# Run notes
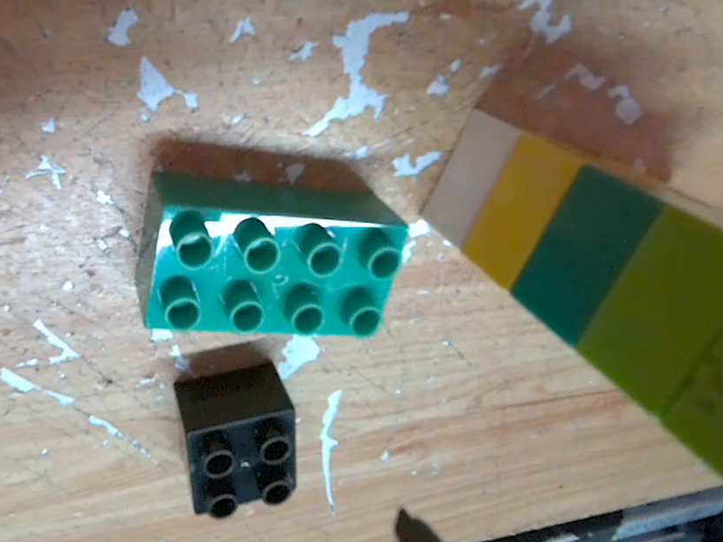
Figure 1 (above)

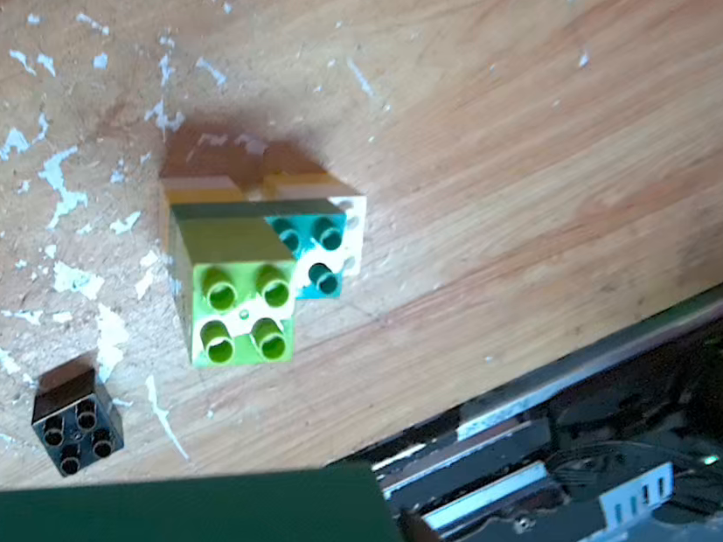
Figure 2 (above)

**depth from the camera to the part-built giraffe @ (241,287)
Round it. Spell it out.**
seventeen centimetres

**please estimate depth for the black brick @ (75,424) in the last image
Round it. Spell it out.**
twenty-four centimetres

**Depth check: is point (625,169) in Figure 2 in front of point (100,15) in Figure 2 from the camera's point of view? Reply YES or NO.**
NO

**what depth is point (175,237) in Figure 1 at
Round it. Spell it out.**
thirteen centimetres

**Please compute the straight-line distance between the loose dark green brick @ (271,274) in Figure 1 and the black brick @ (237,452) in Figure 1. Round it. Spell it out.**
six centimetres

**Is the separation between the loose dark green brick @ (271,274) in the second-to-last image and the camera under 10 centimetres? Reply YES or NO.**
NO

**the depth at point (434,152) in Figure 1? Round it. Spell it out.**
seventeen centimetres

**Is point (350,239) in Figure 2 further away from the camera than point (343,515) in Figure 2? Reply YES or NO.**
YES

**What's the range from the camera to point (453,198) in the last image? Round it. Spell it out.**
thirty-one centimetres

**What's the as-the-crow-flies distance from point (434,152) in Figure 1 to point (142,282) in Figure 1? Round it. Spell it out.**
nine centimetres

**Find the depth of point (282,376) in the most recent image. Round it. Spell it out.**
thirty centimetres

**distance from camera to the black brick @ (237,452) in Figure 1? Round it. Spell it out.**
seventeen centimetres

